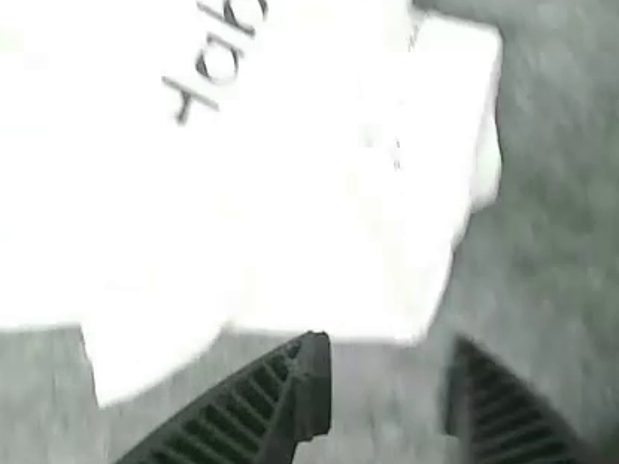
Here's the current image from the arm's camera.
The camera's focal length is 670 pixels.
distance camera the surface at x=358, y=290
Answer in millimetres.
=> Roughly 211 millimetres.
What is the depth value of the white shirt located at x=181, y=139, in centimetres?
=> 21.1 centimetres.
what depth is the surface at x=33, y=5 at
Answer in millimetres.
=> About 209 millimetres from the camera.
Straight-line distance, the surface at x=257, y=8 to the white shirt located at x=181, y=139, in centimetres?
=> About 4.6 centimetres apart.
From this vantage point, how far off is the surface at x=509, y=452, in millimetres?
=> About 95 millimetres.
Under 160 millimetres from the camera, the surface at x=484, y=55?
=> No
